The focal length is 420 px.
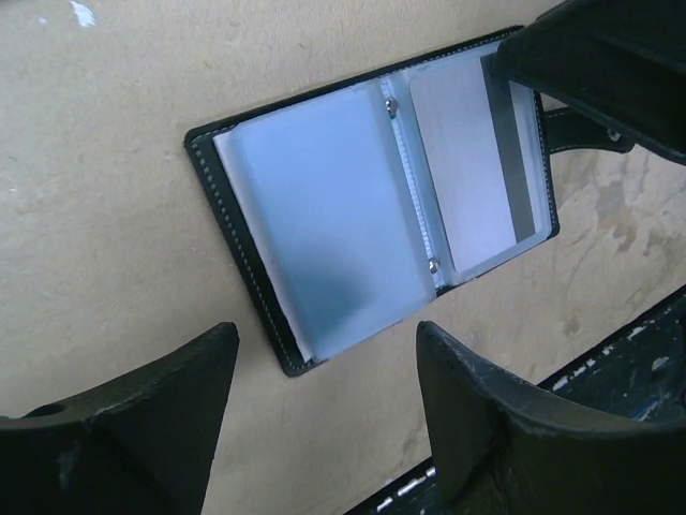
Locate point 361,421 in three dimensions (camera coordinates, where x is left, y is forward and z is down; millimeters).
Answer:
(-6, 199, 76)

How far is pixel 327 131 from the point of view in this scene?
15.4 centimetres

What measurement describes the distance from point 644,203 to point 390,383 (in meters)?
0.193

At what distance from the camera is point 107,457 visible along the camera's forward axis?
0.066 meters

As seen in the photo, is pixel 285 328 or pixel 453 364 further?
pixel 285 328

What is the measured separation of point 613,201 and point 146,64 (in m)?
0.246

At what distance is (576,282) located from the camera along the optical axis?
0.241m

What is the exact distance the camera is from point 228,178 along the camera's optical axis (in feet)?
0.475

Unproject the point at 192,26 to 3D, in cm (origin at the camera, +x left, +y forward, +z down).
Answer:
(5.2, 13.7, -7.8)

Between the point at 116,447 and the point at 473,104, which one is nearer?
the point at 116,447

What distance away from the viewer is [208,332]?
0.129 metres

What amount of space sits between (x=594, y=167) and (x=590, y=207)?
0.072 ft

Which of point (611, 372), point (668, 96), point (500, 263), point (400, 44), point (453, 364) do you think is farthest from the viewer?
point (611, 372)

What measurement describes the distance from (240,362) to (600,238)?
0.212 meters

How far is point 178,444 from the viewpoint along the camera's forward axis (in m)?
0.093

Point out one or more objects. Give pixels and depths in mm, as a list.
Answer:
- black card holder (323, 215): 160 mm

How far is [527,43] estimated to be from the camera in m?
0.153

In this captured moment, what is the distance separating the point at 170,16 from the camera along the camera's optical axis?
0.440ft
